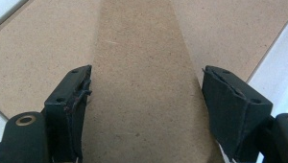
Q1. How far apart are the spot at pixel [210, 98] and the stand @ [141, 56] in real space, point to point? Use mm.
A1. approximately 37 mm

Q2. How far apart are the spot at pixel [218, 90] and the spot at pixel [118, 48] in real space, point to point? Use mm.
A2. approximately 49 mm

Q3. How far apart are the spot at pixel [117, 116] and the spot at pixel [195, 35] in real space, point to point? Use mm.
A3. approximately 94 mm

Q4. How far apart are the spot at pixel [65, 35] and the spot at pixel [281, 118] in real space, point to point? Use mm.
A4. approximately 124 mm

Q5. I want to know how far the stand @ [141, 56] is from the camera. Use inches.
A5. approximately 4.0 in

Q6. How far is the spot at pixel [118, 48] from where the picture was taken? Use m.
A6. approximately 0.101 m

